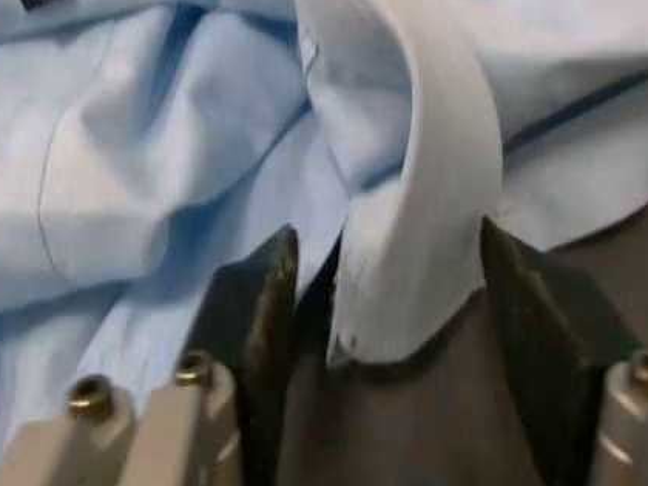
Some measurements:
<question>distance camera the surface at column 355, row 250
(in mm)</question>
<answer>Approximately 142 mm</answer>
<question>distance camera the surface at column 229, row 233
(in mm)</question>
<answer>Approximately 167 mm</answer>
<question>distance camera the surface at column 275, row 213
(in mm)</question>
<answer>Approximately 169 mm</answer>
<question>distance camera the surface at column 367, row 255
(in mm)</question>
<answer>Approximately 138 mm</answer>
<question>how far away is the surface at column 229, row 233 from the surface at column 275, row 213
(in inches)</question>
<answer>Approximately 0.6 in</answer>
